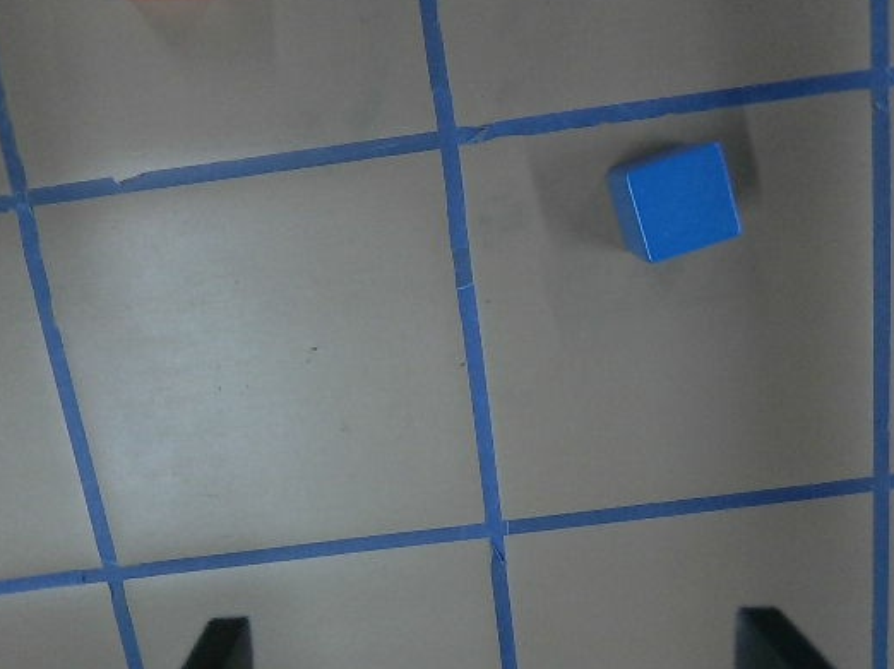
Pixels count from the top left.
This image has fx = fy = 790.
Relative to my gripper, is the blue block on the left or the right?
right
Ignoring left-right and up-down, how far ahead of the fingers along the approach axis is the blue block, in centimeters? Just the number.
25.0
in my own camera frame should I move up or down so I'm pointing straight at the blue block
up
